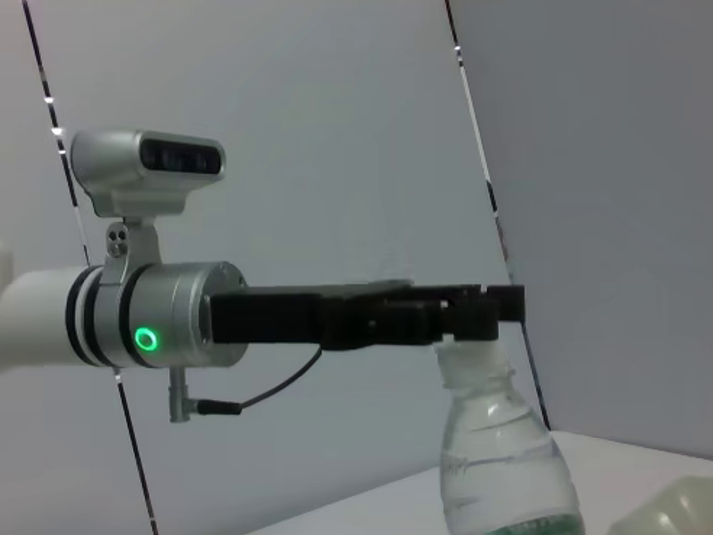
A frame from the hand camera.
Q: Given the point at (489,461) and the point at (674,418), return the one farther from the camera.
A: The point at (674,418)
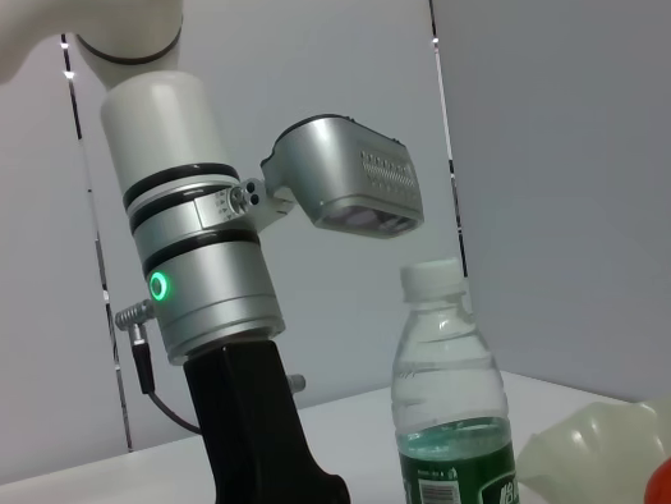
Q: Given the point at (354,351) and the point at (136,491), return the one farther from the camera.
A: The point at (354,351)
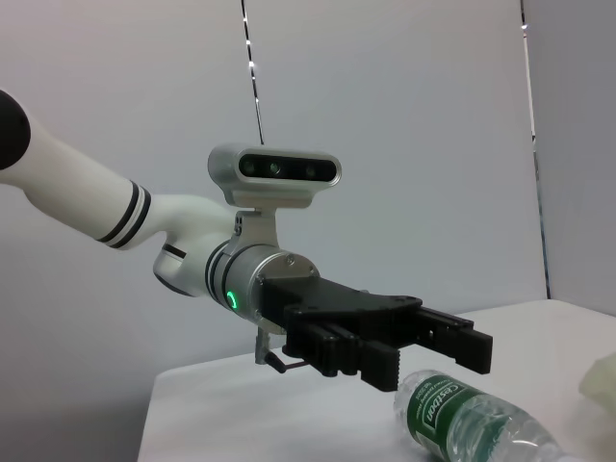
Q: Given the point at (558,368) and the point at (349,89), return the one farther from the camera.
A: The point at (349,89)
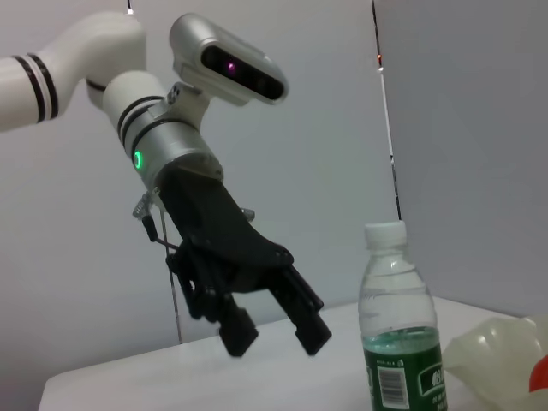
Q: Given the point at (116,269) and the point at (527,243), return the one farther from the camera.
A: The point at (116,269)
